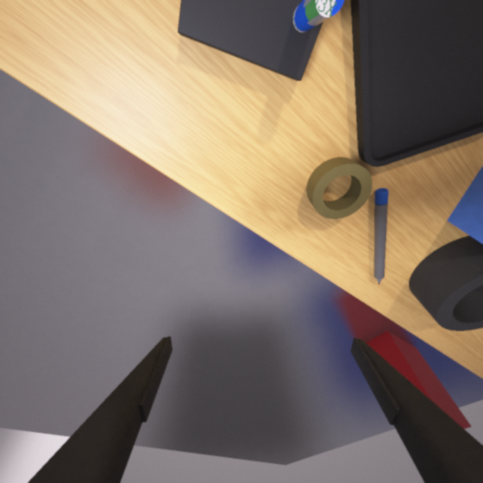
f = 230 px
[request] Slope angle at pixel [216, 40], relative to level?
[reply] approx. 1°
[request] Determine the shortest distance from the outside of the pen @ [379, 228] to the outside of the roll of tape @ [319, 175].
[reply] approx. 1.4 cm
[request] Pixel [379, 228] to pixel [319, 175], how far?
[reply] approx. 9.2 cm
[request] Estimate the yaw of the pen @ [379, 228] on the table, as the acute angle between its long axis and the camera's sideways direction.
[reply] approx. 71°
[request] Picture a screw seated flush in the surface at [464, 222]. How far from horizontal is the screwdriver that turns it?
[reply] approx. 0°
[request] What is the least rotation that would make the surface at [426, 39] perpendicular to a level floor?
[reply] approx. 90°
